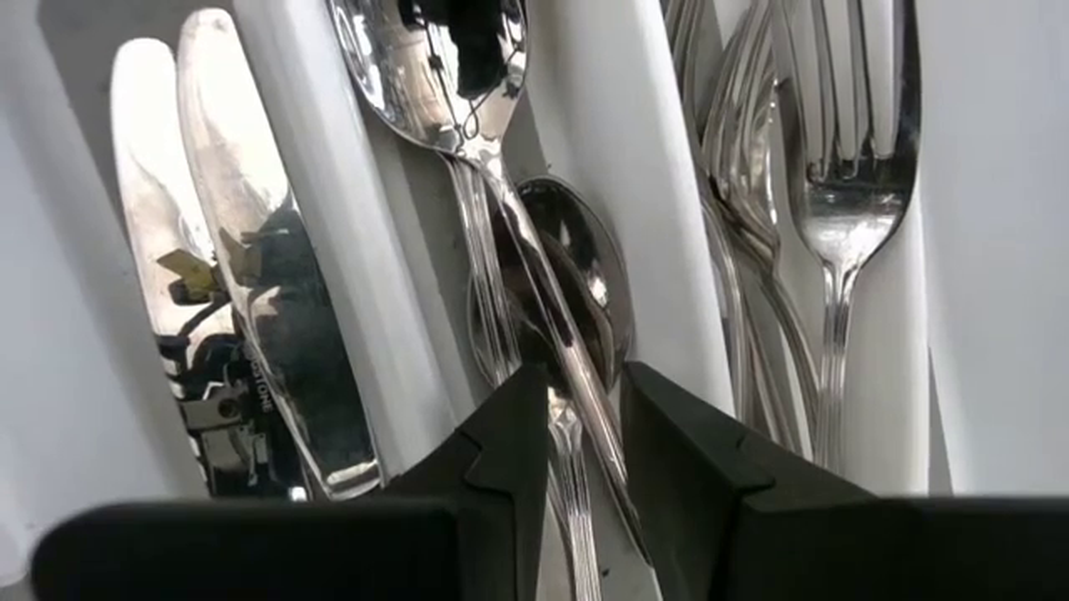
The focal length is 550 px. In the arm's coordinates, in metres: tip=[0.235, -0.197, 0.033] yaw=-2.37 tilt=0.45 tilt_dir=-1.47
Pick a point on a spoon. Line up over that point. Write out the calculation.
Spoon: at (431, 69)
Going straight down, the gripper lands at: (564, 381)
Offset right in the picture ≈ -0.031 m
Offset up in the picture ≈ 0.062 m
Picture right, in the arm's axes = (cos(yaw), sin(yaw)) = (cos(-2.37), sin(-2.37)) = (-0.717, -0.697)
Picture up, in the arm's axes = (-sin(yaw), cos(yaw)) = (0.697, -0.717)
Move = offset right × picture right + offset up × picture up = -0.031 × (-0.717, -0.697) + 0.062 × (0.697, -0.717) = (0.065, -0.023) m
New position = tip + move = (0.235, -0.197) + (0.065, -0.023) = (0.300, -0.220) m
Length of the move = √(0.065² + (-0.023)²) = 0.069 m
Lined up before moving (within 0.02 m)? 0.069 ≥ 0.02, so no
